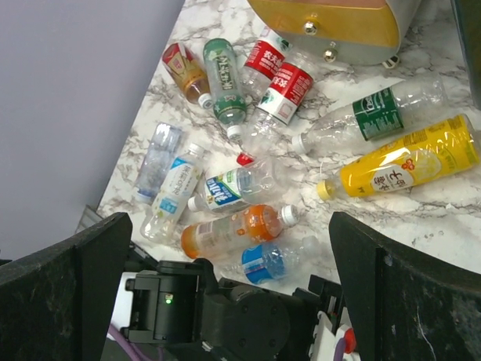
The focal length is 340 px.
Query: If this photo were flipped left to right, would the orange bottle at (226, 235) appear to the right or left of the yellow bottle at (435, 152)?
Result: Right
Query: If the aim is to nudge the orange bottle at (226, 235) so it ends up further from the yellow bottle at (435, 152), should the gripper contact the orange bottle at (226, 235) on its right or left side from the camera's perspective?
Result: Right
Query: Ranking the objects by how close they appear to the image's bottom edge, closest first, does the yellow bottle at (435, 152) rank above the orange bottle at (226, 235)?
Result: No
